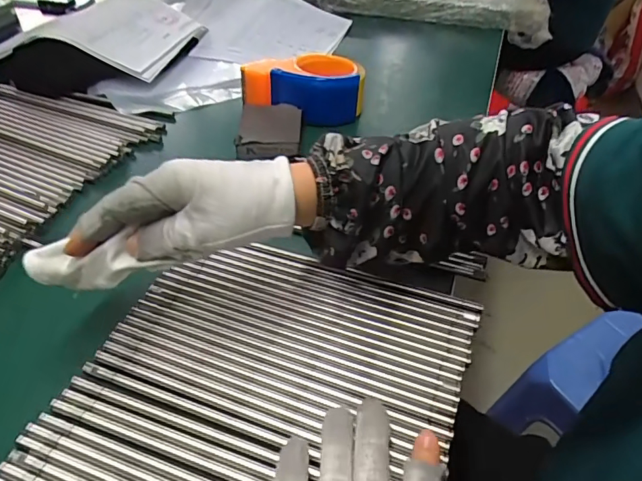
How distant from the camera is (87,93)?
0.59 m

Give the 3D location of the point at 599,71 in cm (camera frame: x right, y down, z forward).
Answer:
(79.6, -48.2, 133.5)

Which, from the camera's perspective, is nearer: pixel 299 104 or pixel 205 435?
pixel 205 435

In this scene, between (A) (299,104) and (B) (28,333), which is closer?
(B) (28,333)

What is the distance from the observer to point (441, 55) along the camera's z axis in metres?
0.80

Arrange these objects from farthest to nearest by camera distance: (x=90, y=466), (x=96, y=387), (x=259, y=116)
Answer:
1. (x=259, y=116)
2. (x=96, y=387)
3. (x=90, y=466)

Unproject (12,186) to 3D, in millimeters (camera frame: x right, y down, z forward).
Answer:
(-300, -53, 455)

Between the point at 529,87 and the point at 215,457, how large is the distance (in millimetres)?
1306

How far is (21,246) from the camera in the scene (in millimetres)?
402

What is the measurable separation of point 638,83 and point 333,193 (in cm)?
229.0

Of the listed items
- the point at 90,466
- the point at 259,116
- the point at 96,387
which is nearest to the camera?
the point at 90,466

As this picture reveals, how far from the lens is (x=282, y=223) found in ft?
0.94

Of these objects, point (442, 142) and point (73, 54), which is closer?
point (442, 142)

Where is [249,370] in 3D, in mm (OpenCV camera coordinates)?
(-49, 90, 324)

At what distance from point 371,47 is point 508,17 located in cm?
23.2

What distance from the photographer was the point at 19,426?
29.1 centimetres

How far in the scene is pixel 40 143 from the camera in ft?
1.69

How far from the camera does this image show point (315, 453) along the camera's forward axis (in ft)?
0.93

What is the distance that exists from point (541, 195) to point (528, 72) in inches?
44.17

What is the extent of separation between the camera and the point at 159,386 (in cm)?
31.5

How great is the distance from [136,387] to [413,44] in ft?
2.27

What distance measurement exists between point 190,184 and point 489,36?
0.71m

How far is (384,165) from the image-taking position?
11.58 inches
